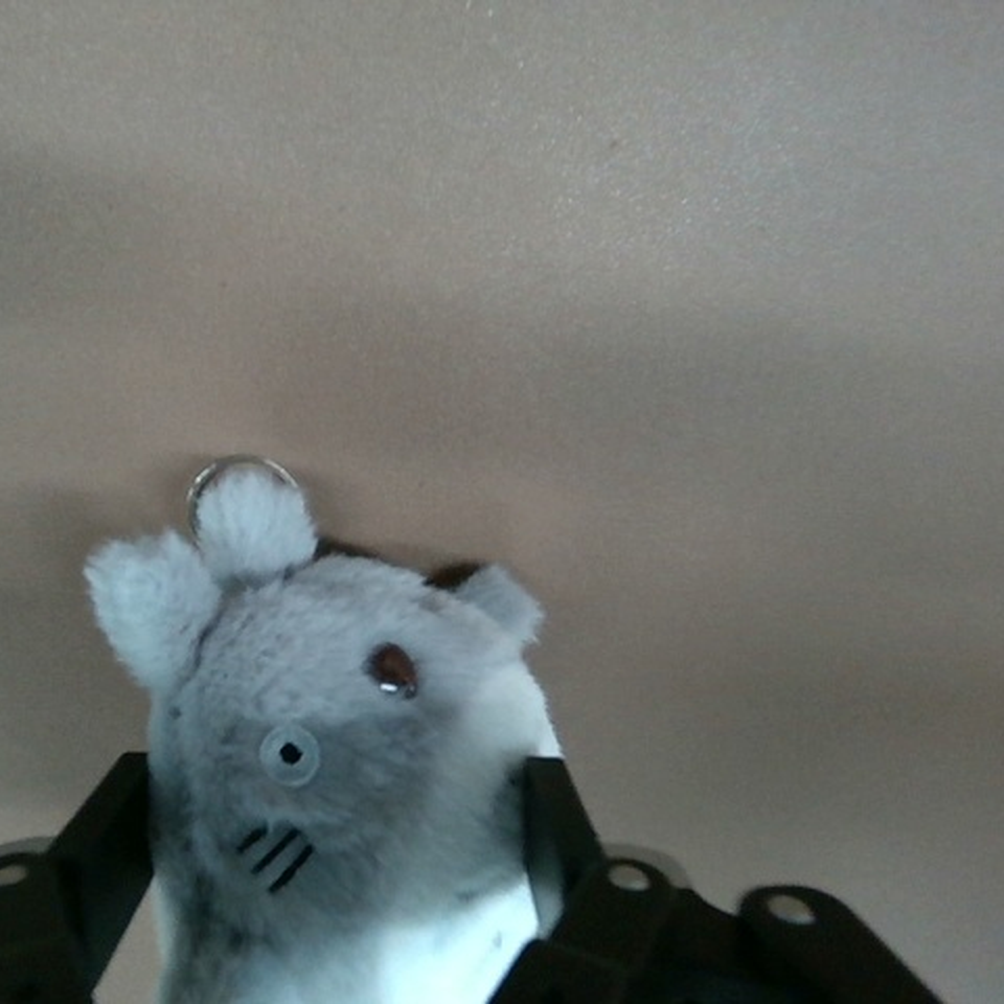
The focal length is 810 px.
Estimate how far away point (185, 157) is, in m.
0.143
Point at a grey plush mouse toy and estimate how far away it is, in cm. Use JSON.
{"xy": [350, 710], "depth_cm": 13.6}
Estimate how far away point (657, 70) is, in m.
0.153
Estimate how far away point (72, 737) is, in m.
0.180
